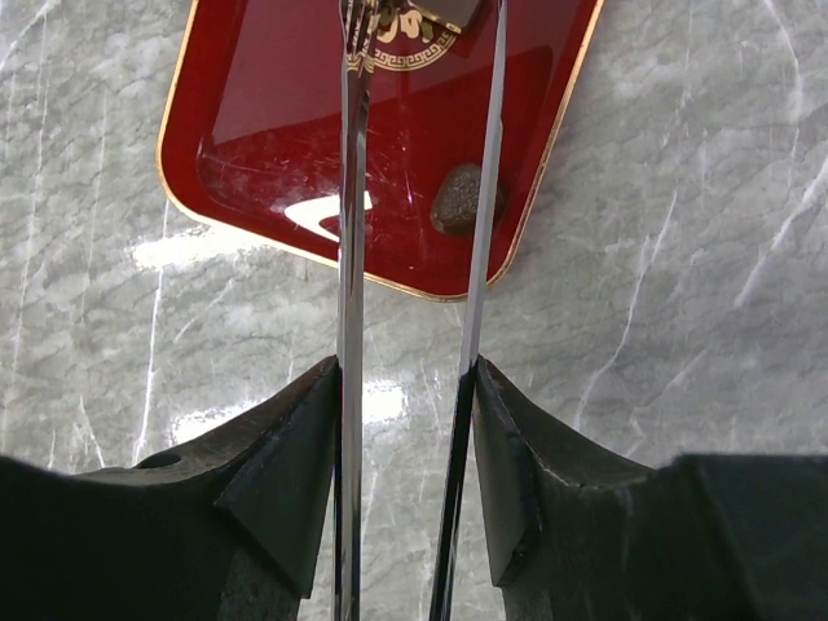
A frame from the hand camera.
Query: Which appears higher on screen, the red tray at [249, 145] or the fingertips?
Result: The red tray at [249, 145].
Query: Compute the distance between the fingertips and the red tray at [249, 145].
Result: 15.5 cm.
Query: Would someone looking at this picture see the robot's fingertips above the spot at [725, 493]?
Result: Yes.
